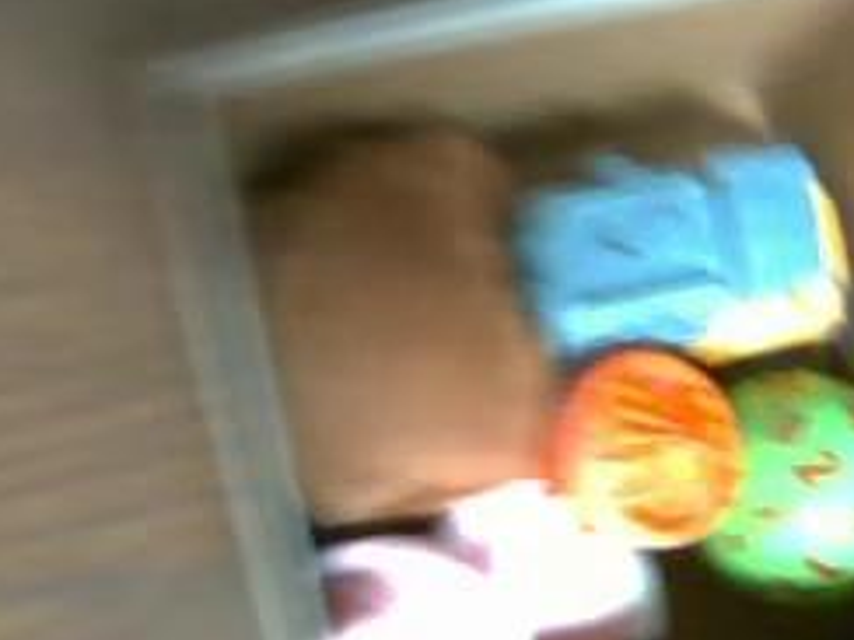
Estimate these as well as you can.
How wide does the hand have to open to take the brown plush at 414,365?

65 mm or so.

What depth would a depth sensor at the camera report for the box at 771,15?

About 312 mm from the camera.

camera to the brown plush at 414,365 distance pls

That's 289 mm.

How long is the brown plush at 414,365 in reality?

It's 103 mm long.

